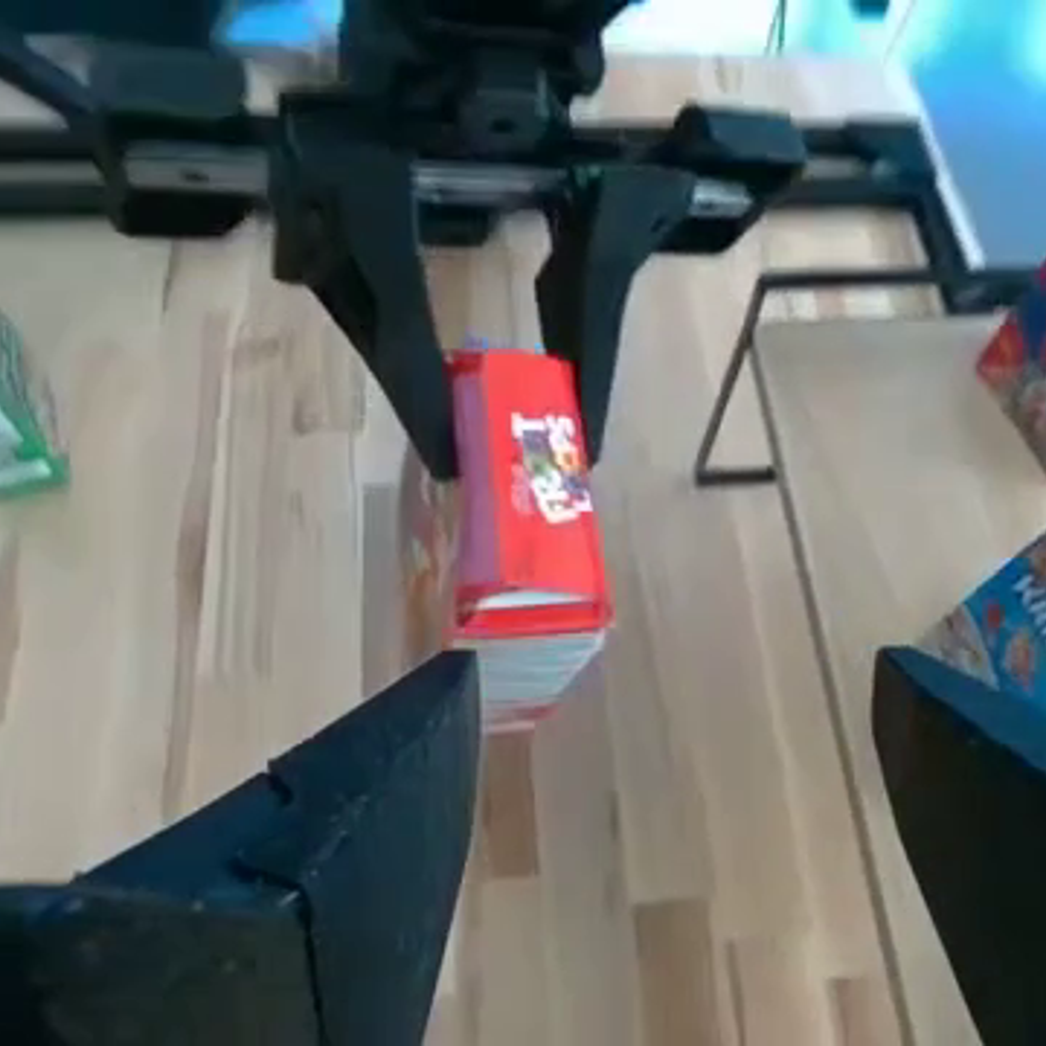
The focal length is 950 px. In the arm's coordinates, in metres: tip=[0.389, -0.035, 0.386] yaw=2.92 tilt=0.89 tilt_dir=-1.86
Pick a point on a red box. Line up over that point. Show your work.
Red box: at (501, 533)
Where the gripper would land: (555, 981)
Gap right in the picture ≈ -0.027 m
Gap up in the picture ≈ 0.065 m
Picture right, in the arm's axes = (cos(yaw), sin(yaw)) = (cos(2.92), sin(2.92)) = (-0.976, 0.220)
Picture up, in the arm's axes = (-sin(yaw), cos(yaw)) = (-0.220, -0.976)
Move = gap right × picture right + gap up × picture up = -0.027 × (-0.976, 0.220) + 0.065 × (-0.220, -0.976) = (0.012, -0.069) m
Target = tip + move = (0.389, -0.035) + (0.012, -0.069) = (0.401, -0.104) m
Length of the move = √(0.012² + (-0.069)²) = 0.070 m
Already lined up (within 0.02 m)? 0.070 ≥ 0.02, so no
